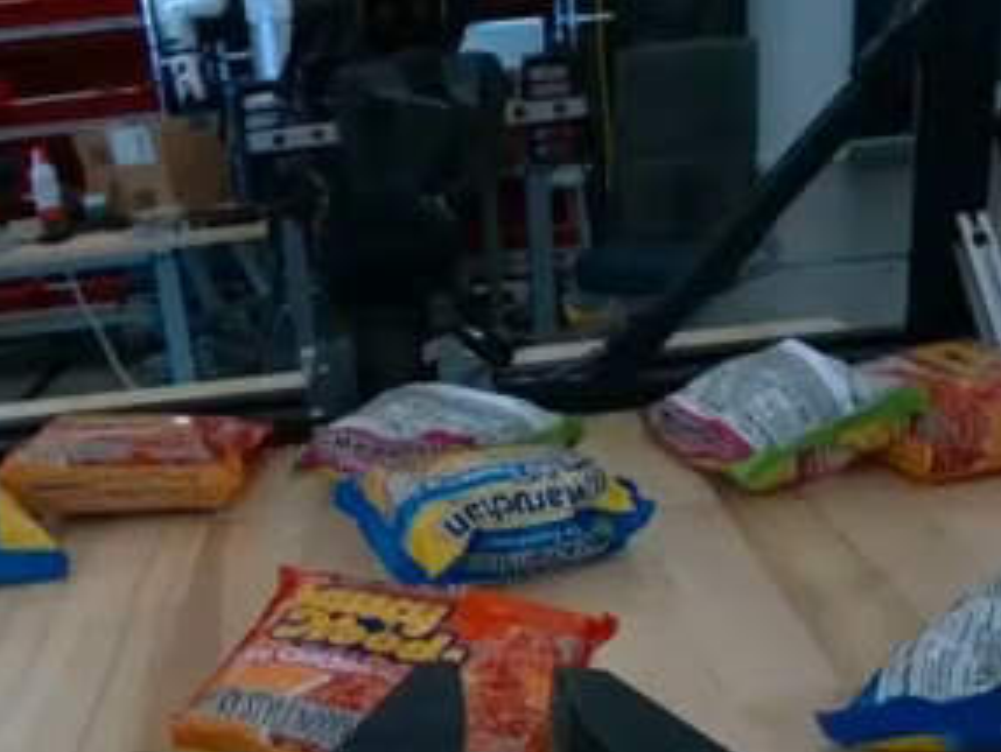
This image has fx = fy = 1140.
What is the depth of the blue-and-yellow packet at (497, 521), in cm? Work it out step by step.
True size: about 6.0 cm
Edge pixels: (485, 452), (507, 576)
Apparent size = sqrt((507 - 485)^2 + (576 - 452)^2) = 126 px
Depth = focal length * true size / apparent size = 1140 * 6.0 / 126 = 54.3 cm
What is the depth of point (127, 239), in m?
2.851
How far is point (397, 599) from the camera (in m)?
0.448
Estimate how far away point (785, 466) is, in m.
0.607
